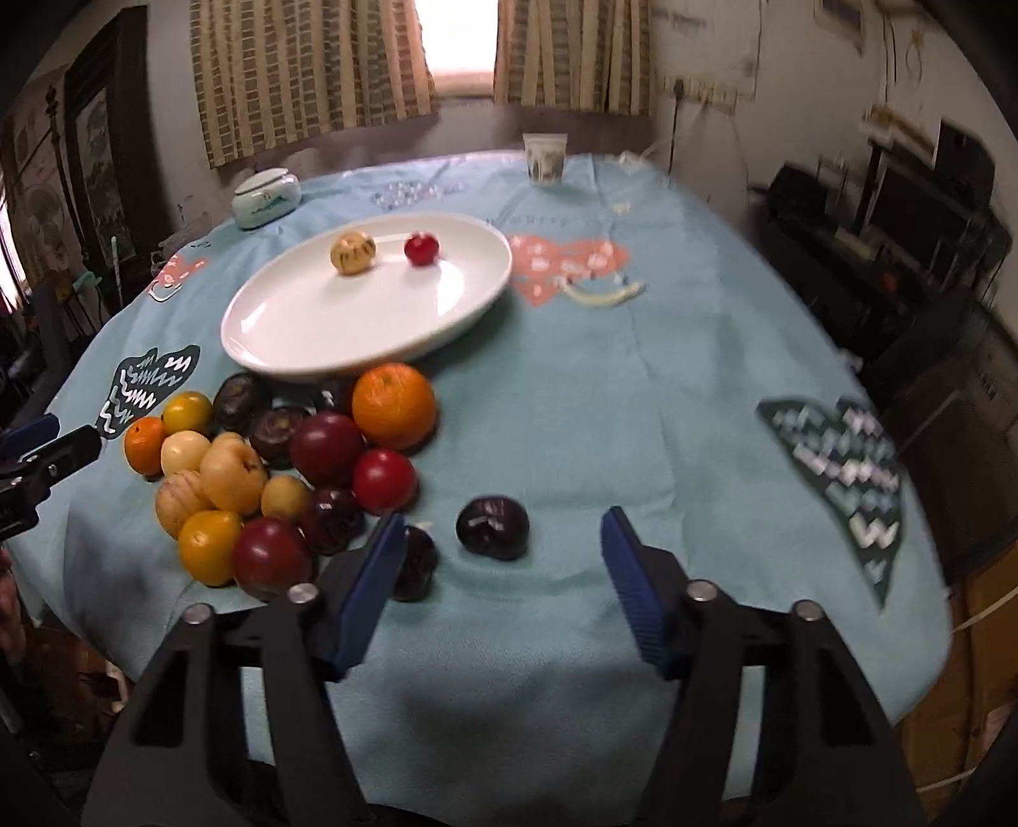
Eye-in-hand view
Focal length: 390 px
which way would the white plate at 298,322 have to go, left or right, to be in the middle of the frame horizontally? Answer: right
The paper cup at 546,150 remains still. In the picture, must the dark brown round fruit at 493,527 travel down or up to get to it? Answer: up
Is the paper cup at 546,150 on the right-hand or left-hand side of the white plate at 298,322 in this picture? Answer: right
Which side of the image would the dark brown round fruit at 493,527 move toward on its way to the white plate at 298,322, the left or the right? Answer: left
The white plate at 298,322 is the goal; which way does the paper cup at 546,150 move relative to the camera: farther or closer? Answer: closer
